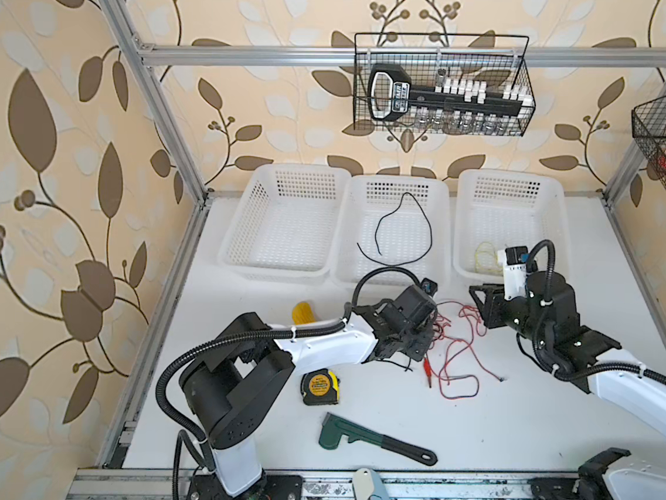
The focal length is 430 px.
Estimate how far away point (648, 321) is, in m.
0.982
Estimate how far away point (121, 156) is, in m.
0.907
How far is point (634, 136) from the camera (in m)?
0.906
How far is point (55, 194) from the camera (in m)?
0.720
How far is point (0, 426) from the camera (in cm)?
62.8
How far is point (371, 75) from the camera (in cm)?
82.1
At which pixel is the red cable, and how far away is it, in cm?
(469, 343), 93.8 cm
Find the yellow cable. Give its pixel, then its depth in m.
(475, 251), 1.080 m
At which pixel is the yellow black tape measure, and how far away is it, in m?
(319, 386), 0.854 m
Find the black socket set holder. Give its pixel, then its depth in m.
(392, 98), 0.861 m
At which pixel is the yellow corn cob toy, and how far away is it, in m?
(302, 312), 0.947 m
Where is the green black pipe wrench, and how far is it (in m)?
(333, 428), 0.819 m
